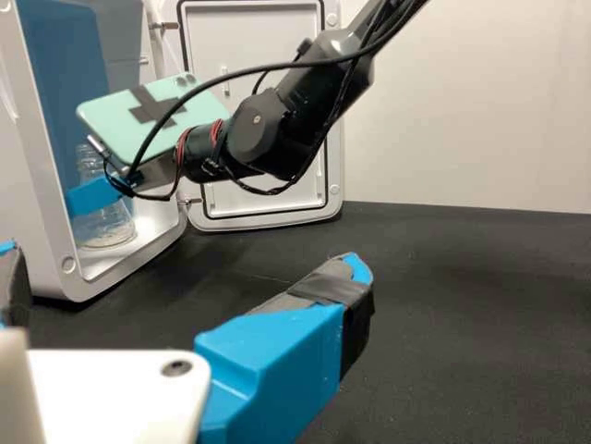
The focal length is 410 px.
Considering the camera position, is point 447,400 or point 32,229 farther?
point 32,229

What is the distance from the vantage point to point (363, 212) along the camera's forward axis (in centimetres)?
77.0

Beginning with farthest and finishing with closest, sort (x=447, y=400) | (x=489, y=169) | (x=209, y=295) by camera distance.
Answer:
(x=489, y=169) > (x=209, y=295) > (x=447, y=400)

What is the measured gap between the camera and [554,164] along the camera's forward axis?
72.9cm

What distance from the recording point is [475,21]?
26.95 inches

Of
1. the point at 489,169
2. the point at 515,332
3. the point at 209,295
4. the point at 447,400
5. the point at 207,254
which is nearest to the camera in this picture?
the point at 447,400

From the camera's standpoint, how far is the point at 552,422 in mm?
305

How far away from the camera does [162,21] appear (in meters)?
0.597

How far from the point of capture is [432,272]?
21.01 inches

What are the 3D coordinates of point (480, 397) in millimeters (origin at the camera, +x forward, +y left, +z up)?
(332, -148, -138)

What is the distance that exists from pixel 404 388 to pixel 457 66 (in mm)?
581

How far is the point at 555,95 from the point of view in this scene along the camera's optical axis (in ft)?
2.270

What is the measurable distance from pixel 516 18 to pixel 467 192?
29.2 centimetres

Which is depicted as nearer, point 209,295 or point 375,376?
point 375,376

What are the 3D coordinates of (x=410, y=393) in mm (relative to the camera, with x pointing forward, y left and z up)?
(337, -95, -137)

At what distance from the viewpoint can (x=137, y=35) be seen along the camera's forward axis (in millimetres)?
593

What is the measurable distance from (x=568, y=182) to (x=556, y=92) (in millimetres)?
157

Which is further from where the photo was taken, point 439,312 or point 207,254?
point 207,254

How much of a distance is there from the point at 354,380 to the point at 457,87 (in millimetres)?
575

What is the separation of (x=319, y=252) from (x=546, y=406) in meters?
0.341

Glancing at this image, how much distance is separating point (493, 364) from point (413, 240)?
28.9cm

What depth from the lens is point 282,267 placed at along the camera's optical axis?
565mm

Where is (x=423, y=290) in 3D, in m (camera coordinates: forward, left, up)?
(0.490, -0.154, -0.080)
